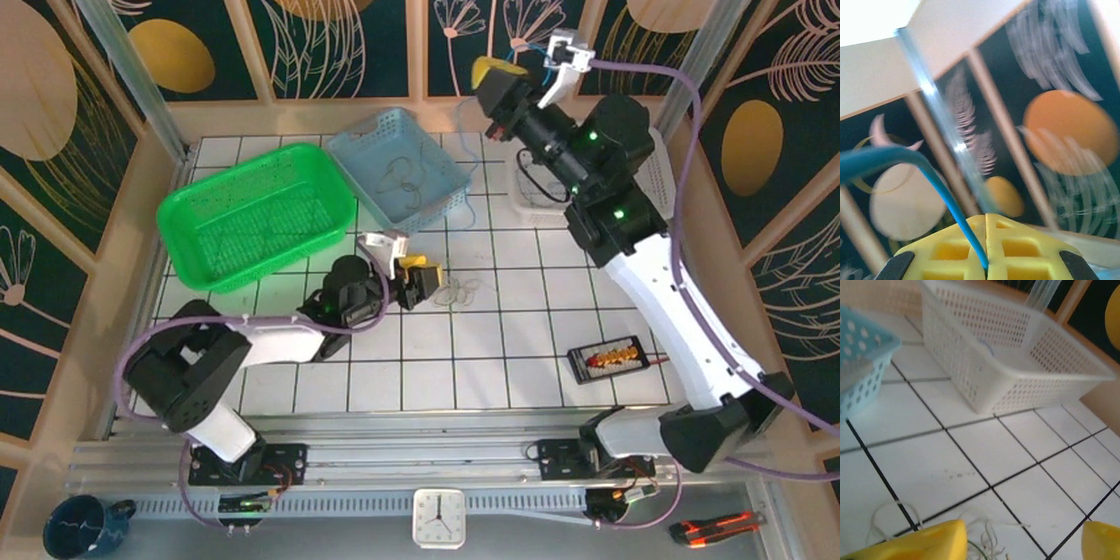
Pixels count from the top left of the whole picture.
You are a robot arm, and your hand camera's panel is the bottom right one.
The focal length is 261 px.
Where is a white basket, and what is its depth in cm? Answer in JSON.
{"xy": [1008, 379], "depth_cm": 31.9}
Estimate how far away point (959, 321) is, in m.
0.34
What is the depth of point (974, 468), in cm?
31.5
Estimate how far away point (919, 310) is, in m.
0.52
